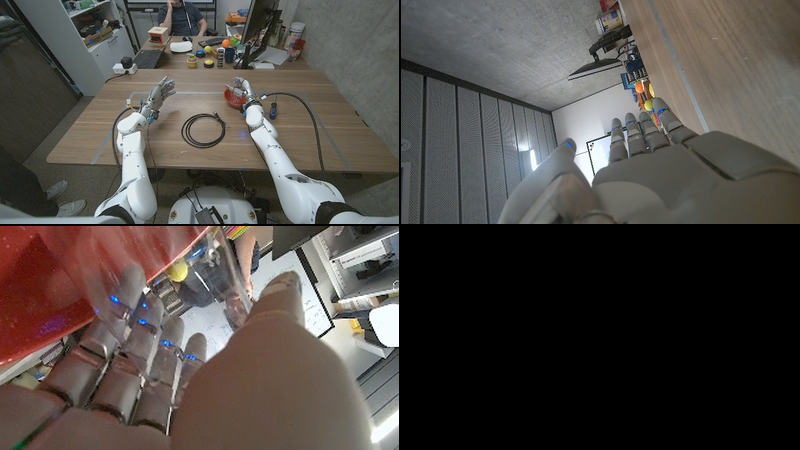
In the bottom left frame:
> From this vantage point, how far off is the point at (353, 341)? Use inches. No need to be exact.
98 in
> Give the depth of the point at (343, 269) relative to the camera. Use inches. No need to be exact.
89 in
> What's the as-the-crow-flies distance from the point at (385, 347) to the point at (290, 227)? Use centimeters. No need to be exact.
194 cm
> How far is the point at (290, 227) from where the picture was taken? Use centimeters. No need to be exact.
80 cm
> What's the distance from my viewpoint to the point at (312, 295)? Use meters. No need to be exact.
2.15 m
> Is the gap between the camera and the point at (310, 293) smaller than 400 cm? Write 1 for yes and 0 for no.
1
